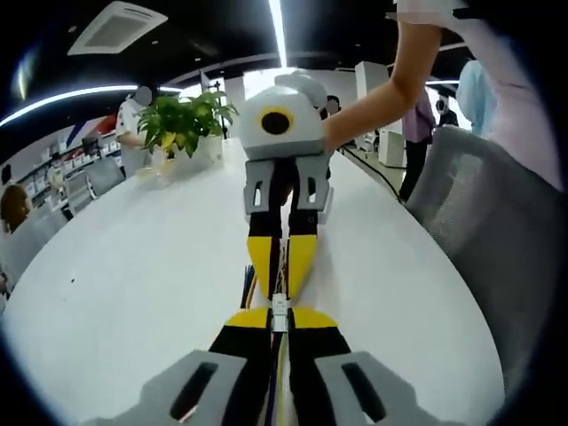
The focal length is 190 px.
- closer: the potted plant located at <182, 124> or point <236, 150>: the potted plant located at <182, 124>
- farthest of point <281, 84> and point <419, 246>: point <419, 246>
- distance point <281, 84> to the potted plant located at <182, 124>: 0.517 m
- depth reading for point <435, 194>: 0.225 m
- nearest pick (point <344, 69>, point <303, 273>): point <303, 273>
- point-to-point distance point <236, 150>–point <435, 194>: 0.903 m
